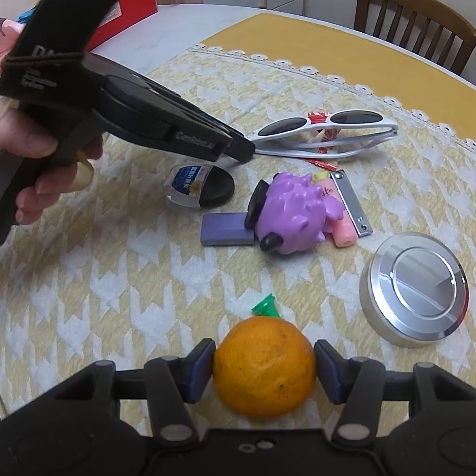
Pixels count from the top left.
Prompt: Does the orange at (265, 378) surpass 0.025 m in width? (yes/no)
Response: yes

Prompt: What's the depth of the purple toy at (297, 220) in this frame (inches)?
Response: Looks like 6.5 in.

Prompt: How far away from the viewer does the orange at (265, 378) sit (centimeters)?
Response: About 11.4 cm.

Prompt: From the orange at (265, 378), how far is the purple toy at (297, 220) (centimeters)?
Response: Around 8.9 cm, point to point.

